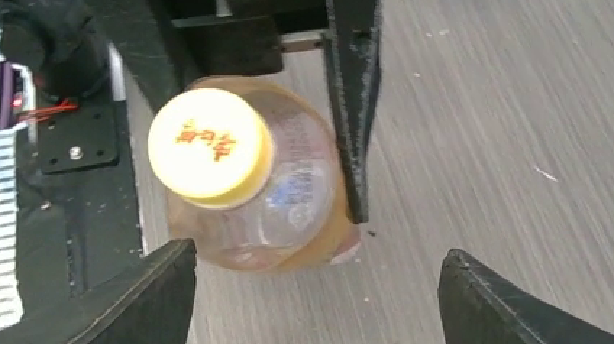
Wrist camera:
The yellow cap at (212, 148) is roughly 3.2 centimeters across.
The photo places the yellow cap at (212, 148) at a depth of 14.4 centimeters.
